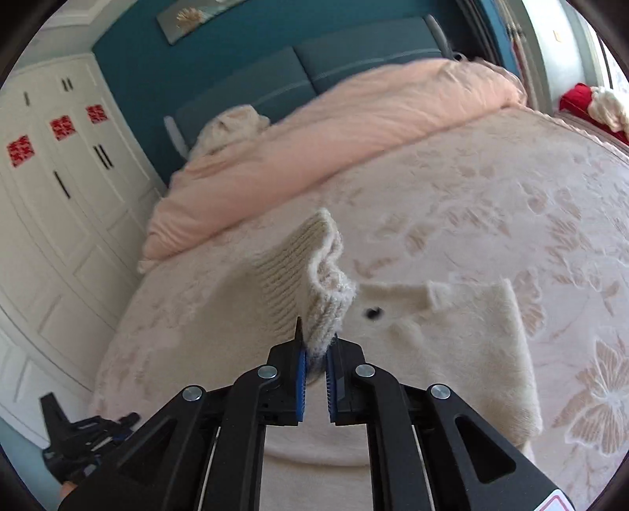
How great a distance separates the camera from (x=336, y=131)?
2.049ft

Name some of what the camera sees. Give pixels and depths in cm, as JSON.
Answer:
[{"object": "cream sweater", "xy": [464, 346], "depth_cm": 21.2}, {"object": "bed", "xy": [511, 197], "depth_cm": 32.8}]

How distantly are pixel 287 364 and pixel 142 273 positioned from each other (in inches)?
37.31

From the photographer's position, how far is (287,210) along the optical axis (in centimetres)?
62.8

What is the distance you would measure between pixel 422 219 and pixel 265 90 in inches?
51.48

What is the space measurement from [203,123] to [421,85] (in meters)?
1.268

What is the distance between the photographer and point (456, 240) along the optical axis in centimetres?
32.0

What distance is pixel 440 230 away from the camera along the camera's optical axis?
348 millimetres

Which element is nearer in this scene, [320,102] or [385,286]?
[385,286]

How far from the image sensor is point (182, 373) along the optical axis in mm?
345

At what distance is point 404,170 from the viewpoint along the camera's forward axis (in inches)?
21.41

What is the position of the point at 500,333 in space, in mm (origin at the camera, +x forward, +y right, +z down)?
(199, 198, 74)

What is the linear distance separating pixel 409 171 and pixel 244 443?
0.606 m

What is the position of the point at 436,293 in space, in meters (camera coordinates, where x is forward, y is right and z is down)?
(0.276, 0.150, 0.035)

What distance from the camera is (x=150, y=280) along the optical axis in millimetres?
699

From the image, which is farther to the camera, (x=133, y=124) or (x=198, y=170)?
(x=133, y=124)

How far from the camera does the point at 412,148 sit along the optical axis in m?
0.631

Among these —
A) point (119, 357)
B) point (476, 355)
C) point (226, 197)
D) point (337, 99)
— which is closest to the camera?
point (476, 355)
